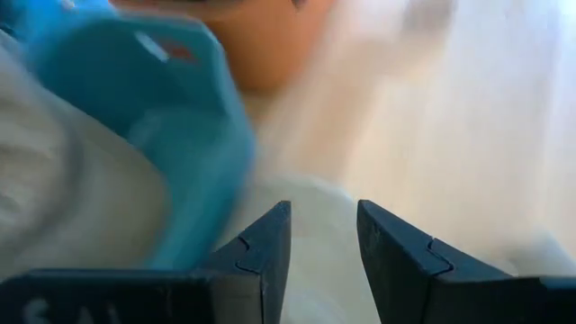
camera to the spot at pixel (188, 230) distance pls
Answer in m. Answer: Roughly 0.198 m
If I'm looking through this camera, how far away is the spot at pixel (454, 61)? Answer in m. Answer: Roughly 0.286 m
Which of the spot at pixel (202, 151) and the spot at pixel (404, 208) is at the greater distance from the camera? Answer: The spot at pixel (202, 151)
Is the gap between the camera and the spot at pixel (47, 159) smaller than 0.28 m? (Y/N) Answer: Y
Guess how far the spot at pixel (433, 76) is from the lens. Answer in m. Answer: Roughly 0.283 m
